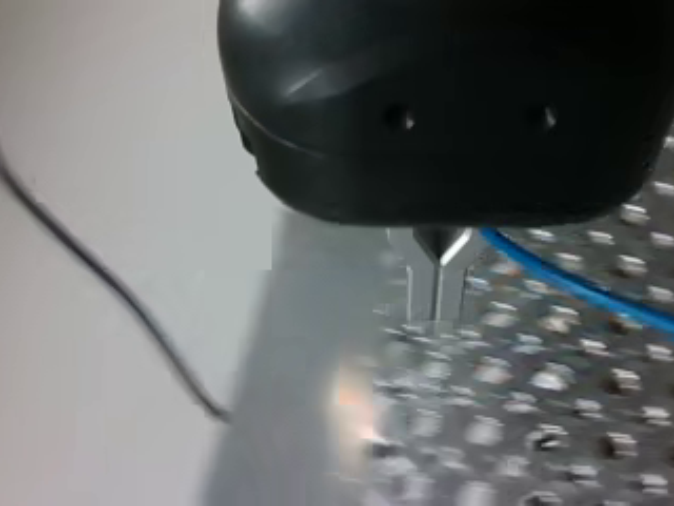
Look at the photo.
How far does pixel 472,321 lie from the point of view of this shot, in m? Roughly 0.221 meters
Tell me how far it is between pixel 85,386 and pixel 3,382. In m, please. Roughly 0.040 meters
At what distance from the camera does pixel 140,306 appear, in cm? Roughly 26.9 centimeters
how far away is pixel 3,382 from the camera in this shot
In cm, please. Roughly 27.4 centimeters
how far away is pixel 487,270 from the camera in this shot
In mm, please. Roughly 228 millimeters
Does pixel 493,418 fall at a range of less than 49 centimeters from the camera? Yes
